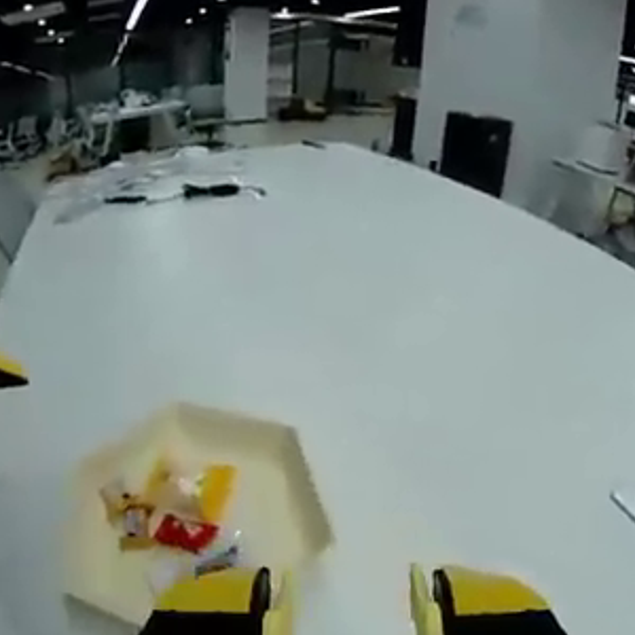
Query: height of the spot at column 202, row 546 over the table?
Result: 1.5 cm
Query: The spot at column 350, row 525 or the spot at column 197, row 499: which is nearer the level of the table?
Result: the spot at column 350, row 525
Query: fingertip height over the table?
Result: 17.9 cm
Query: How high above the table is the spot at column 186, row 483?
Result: 2.8 cm
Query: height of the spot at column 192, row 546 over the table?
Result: 1.6 cm
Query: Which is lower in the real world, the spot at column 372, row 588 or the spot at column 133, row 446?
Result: the spot at column 372, row 588
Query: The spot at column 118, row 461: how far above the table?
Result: 1.6 cm
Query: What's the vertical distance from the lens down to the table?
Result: 30.1 cm
